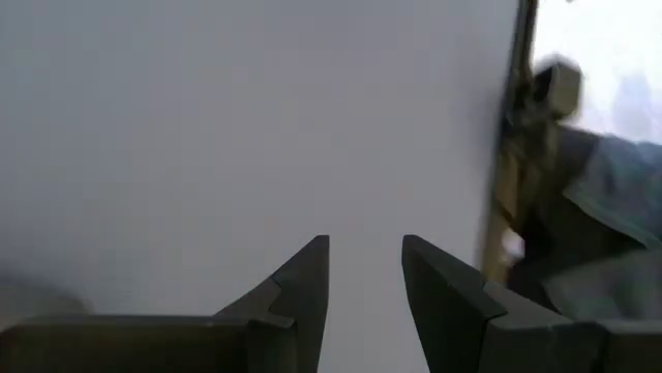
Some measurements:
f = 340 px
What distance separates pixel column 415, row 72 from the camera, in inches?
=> About 10.5 in from the camera.
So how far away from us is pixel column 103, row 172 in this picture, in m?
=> Estimated at 0.201 m.
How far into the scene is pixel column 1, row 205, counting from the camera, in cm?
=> About 18.5 cm.
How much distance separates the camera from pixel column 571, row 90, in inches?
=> 9.1 in.
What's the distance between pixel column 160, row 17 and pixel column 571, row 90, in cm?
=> 28.9 cm or so.
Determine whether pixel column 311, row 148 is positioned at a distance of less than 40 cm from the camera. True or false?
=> true
